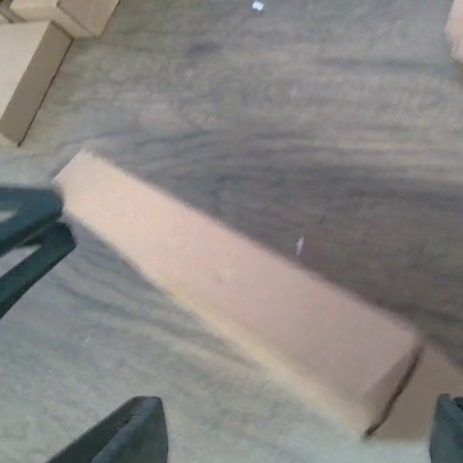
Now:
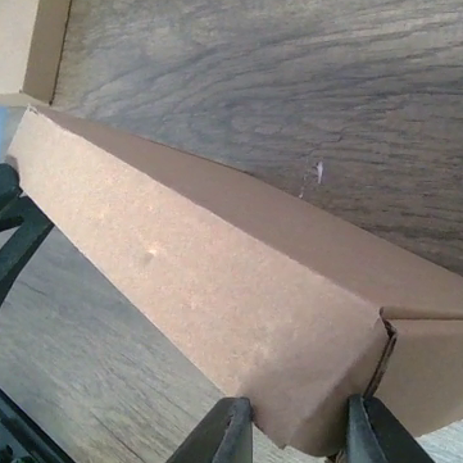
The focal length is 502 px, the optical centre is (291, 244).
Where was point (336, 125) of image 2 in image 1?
[318, 211]
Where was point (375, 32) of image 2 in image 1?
[358, 147]
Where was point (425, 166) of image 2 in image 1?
[390, 252]
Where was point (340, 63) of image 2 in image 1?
[326, 164]
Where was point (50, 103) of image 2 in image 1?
[19, 144]
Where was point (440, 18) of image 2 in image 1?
[410, 147]
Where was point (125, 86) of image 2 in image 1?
[110, 145]
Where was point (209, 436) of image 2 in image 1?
on the gripper
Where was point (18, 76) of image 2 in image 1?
out of view
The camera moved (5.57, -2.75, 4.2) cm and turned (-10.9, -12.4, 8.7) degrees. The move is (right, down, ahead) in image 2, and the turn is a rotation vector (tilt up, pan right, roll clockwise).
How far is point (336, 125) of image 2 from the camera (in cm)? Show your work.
Same point in image 1: (318, 211)
Lens distortion: small
Corrected for the turn = (318, 211) rotated by (10.9, 12.4, -8.7) degrees = (419, 97)
Disparity in x = 419 - 336 = 83 px
Pixels from centre = 419 - 291 = 128 px
Depth = (focal length * move right - pixels from centre * move ahead) / disparity = (502 * 5.57 - 128 * 4.2) / 83 = (2796.14 - 537.6) / 83 = 2258.54 / 83 = 27.2 cm
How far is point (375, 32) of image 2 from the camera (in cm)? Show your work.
Same point in image 1: (358, 147)
Lens distortion: small
Corrected for the turn = (358, 147) rotated by (10.9, 12.4, -8.7) degrees = (456, 15)
Disparity in x = 456 - 375 = 81 px
Pixels from centre = 456 - 291 = 165 px
Depth = (focal length * move right - pixels from centre * move ahead) / disparity = (502 * 5.57 - 165 * 4.2) / 81 = (2796.14 - 693) / 81 = 2103.14 / 81 = 26.0 cm
